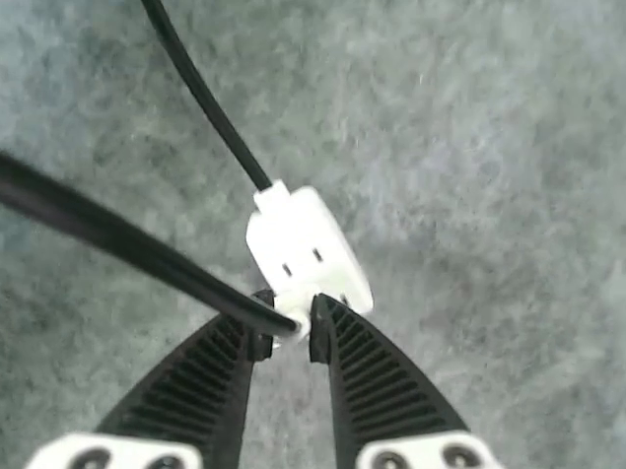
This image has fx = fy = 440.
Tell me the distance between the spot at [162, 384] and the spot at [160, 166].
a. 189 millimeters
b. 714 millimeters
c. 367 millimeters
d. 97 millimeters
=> d.
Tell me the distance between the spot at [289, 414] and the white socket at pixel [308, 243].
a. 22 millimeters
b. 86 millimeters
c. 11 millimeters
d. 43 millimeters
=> b.
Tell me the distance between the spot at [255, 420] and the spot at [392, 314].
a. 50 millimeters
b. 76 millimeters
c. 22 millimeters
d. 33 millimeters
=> b.
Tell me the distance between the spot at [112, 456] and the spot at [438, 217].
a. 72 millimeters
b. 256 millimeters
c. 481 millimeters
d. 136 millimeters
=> d.
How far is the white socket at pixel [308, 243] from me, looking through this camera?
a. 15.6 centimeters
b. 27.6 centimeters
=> a.
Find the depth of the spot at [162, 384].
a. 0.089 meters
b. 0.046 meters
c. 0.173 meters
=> a.
